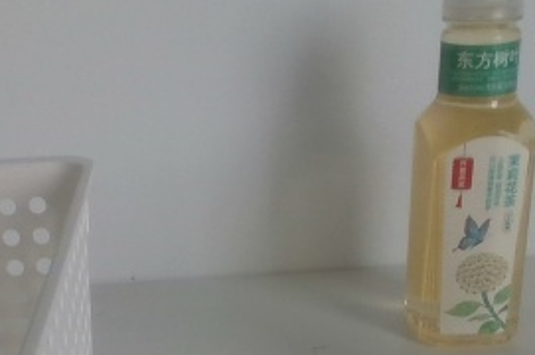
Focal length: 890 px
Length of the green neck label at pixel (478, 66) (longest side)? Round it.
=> I make the green neck label at pixel (478, 66) about 4 centimeters.
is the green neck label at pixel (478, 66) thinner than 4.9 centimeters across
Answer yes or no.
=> Yes
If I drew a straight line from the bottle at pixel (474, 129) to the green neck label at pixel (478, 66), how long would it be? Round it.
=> That's roughly 3 centimeters.
